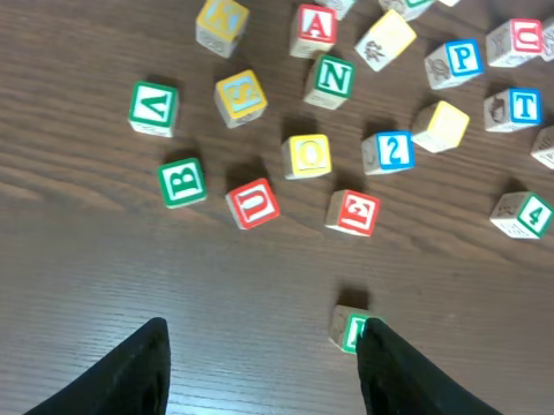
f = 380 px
In terms of distance to the camera, between the surface at (x=352, y=194) and the surface at (x=552, y=226) the larger belongs to the surface at (x=552, y=226).
In the comparison between the surface at (x=170, y=166) and the surface at (x=483, y=228), the closer to the camera is the surface at (x=170, y=166).
The camera is separated from the surface at (x=72, y=157) by 28 centimeters.
The camera sees the surface at (x=374, y=24) at a depth of 30 centimeters.
The surface at (x=362, y=280) lies at roughly 32 centimeters from the camera.
